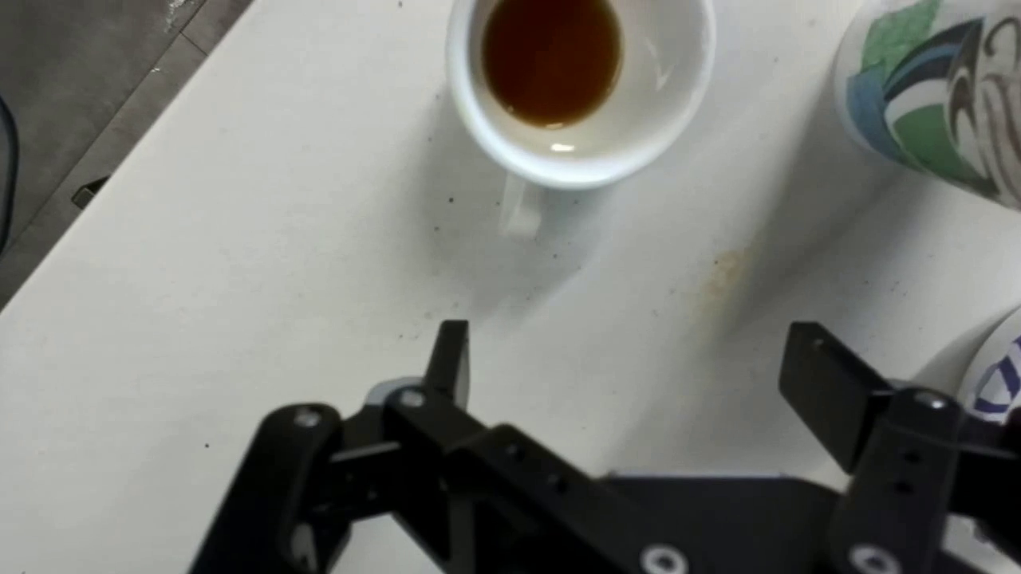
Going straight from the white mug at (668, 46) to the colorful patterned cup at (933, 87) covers 0.070 meters.
